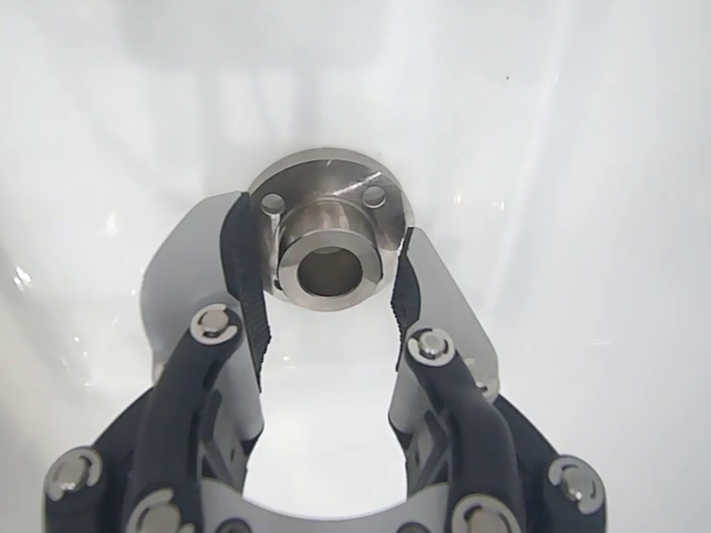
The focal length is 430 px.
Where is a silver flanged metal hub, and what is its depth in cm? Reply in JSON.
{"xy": [334, 216], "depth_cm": 12.3}
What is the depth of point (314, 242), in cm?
12.2
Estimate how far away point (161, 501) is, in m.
0.060
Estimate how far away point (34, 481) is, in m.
0.197
